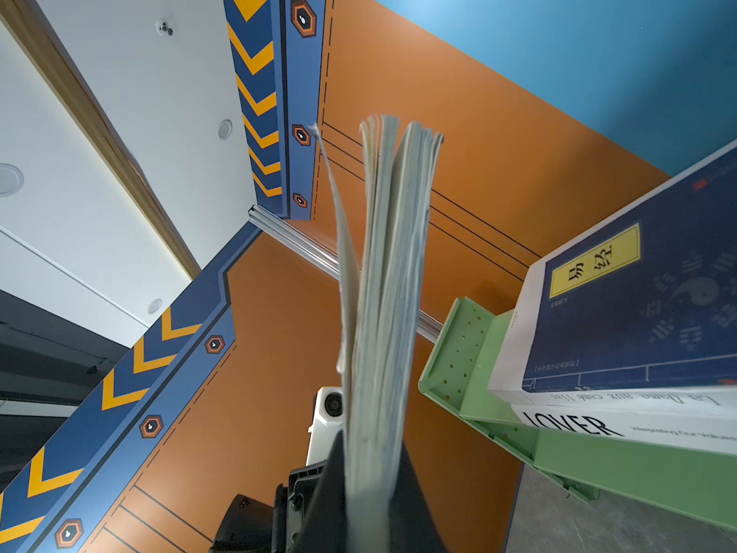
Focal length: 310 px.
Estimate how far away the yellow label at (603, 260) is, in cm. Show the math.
Physical span ≈ 9.1 cm
Edges: (550, 291), (640, 239)
Apparent span = √((640 − 550)² + (291 − 239)²) = 104 px
Distance = focal length × physical span / apparent span = 310 × 9.1 / 104 = 27.1 cm
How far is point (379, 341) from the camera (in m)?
0.07
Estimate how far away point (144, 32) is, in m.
1.42
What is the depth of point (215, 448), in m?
0.69
